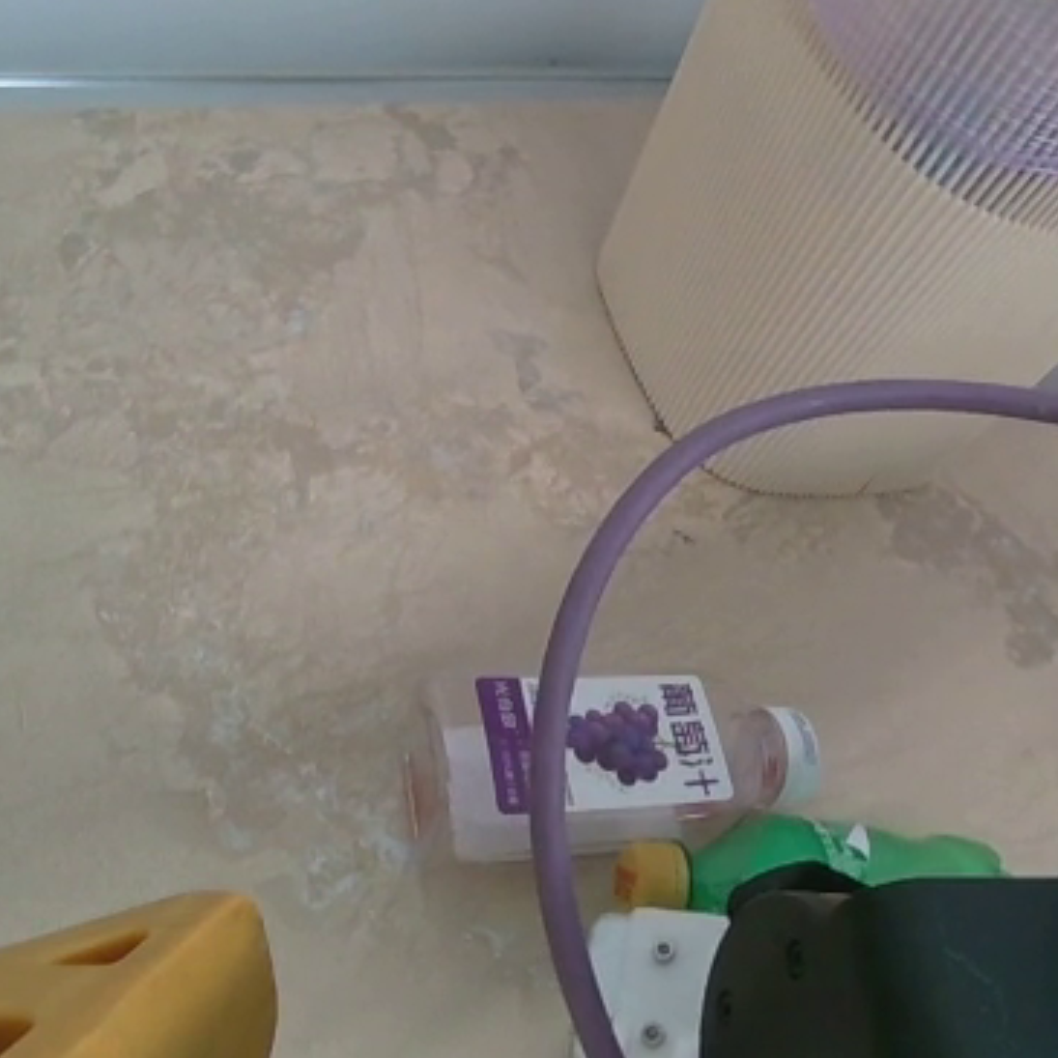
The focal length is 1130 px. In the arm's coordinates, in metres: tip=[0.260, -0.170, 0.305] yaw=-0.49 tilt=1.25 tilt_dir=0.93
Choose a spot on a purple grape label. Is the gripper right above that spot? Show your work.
Purple grape label: pixel (610, 763)
Going straight down, the gripper lands: below the image
Gap right in the image ≈ 0.088 m
Gap up in the image ≈ 0.175 m
Image right, in the arm's axes = (cos(yaw), sin(yaw)) = (cos(-0.49), sin(-0.49)) = (0.882, -0.471)
Image up, in the arm's axes = (-sin(yaw), cos(yaw)) = (0.471, 0.882)
Move = gap right × image right + gap up × image up = 0.088 × (0.882, -0.471) + 0.175 × (0.471, 0.882) = (0.160, 0.113) m
Goal = tip + move = (0.260, -0.170) + (0.160, 0.113) = (0.420, -0.057) m
Length of the move = √(0.160² + 0.113²) = 0.196 m
Lined up (within 0.02 m)? 0.196 ≥ 0.02, so no
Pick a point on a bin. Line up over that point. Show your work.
Bin: pixel (969, 207)
Going straight down, the gripper lands: below the image
Gap right in the image ≈ 0.160 m
Gap up in the image ≈ 0.350 m
Image right, in the arm's axes = (cos(yaw), sin(yaw)) = (cos(-0.49), sin(-0.49)) = (0.882, -0.471)
Image up, in the arm's axes = (-sin(yaw), cos(yaw)) = (0.471, 0.882)
Move = gap right × image right + gap up × image up = 0.160 × (0.882, -0.471) + 0.350 × (0.471, 0.882) = (0.306, 0.233) m
Goal = tip + move = (0.260, -0.170) + (0.306, 0.233) = (0.566, 0.063) m
Length of the move = √(0.306² + 0.233²) = 0.385 m
Lined up before moving (within 0.02 m)? 0.385 ≥ 0.02, so no
